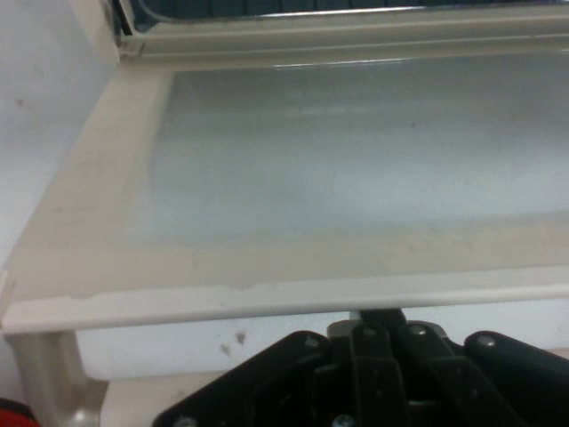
point (x=20, y=107) camera distance:
14.6 inches
point (x=28, y=64) camera distance:
15.0 inches
point (x=76, y=128) observed depth:
14.2 inches
depth to point (x=41, y=183):
14.0 inches
point (x=24, y=140) ↔ point (x=76, y=128) distance:
1.4 inches
